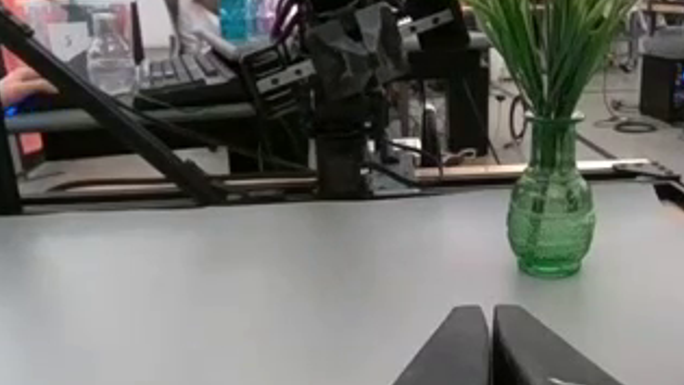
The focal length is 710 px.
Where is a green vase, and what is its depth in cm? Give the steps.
Position in the image: (550, 203)
Edge pixels: (551, 118), (551, 277)
Size in pixels = 277 − 118 = 159 px
Physical size ≈ 13.1 cm
Depth = focal length × physical size ÷ size in pixels = 710 × 13.1 ÷ 159 = 58.5 cm
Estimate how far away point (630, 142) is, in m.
4.71
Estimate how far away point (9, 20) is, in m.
0.70
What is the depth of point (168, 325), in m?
0.51
